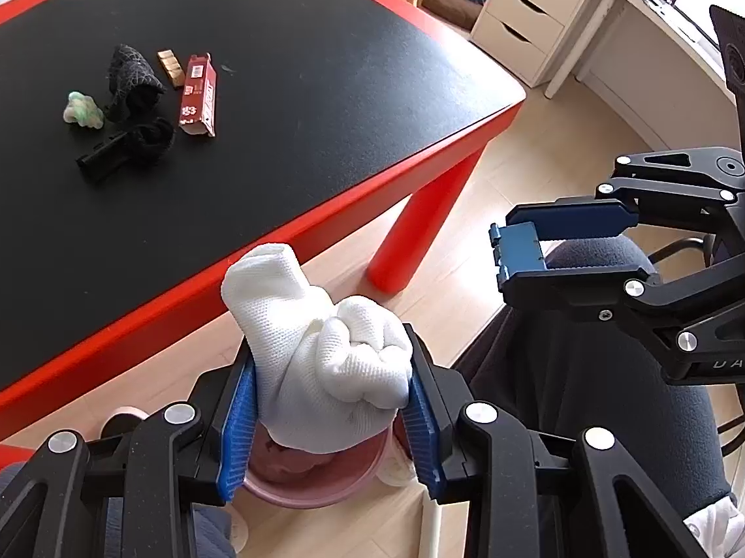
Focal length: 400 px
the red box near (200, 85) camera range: 27.3cm
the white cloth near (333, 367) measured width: 3.8cm
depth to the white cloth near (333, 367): 8.9cm
